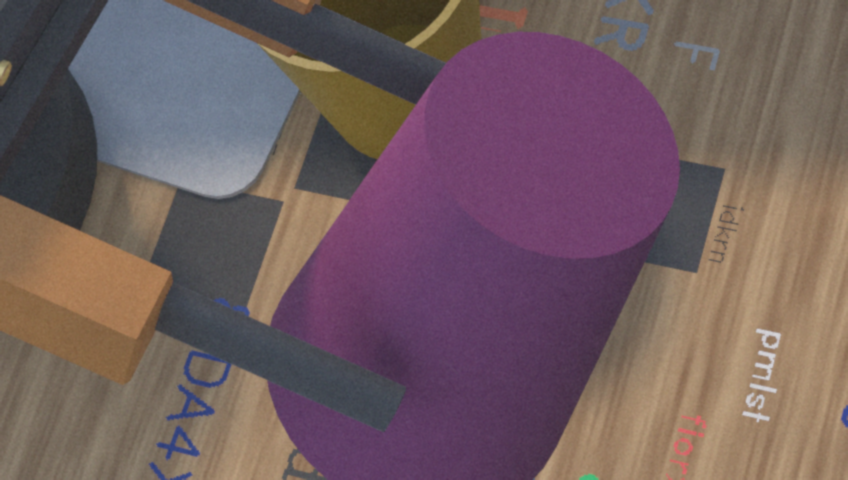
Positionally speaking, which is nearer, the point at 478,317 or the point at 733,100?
the point at 478,317

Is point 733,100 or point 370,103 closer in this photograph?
point 370,103

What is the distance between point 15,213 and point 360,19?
1.197 ft

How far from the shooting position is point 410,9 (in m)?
0.714

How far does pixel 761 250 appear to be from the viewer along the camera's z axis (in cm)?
66.4

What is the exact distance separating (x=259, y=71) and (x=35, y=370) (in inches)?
5.47

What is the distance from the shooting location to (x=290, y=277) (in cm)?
69.4

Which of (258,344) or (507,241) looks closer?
(507,241)

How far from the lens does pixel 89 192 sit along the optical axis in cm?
71.3

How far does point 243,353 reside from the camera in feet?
1.207

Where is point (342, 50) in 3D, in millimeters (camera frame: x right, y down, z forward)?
(-17, -40, 410)

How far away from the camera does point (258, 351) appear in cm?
36.5

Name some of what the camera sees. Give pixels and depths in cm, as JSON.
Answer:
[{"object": "cup", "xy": [484, 262], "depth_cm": 34.6}]

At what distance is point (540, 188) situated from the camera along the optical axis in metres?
0.347

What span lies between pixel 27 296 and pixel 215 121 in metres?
0.372

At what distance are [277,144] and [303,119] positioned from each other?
0.044ft

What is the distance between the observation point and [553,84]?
0.360m

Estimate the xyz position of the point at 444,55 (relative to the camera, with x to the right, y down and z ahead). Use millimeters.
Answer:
(7, -61, 634)
